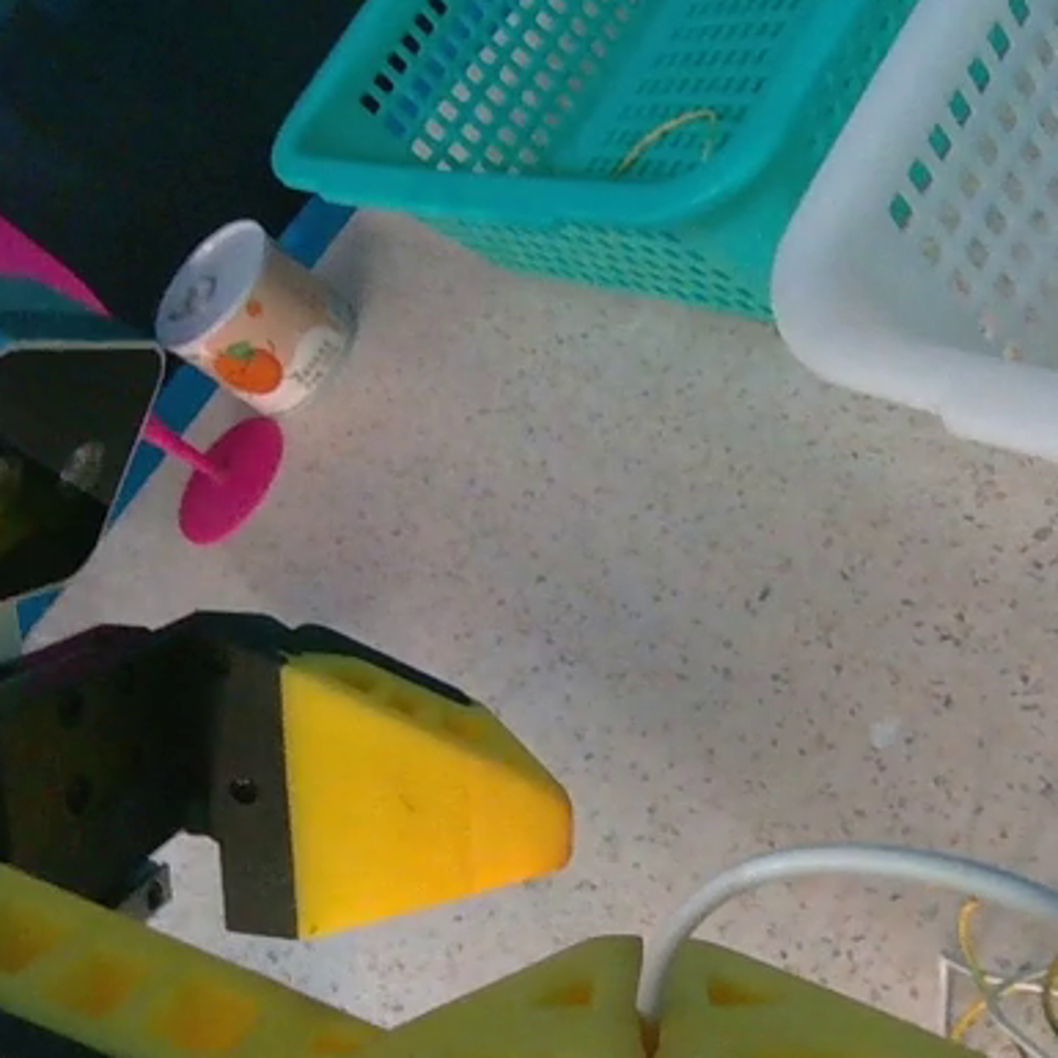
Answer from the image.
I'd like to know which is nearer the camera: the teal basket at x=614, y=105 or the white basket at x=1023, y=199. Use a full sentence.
Comparing the teal basket at x=614, y=105 and the white basket at x=1023, y=199, the smaller distance from the camera belongs to the white basket.

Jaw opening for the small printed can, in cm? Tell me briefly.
For the small printed can, the width is 9.3 centimeters.

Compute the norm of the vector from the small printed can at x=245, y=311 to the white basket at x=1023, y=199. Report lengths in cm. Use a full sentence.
A straight line from the small printed can at x=245, y=311 to the white basket at x=1023, y=199 would be 35.9 centimeters long.

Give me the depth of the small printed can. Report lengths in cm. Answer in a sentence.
The distance between the camera and the small printed can comes out to 49.8 centimeters.

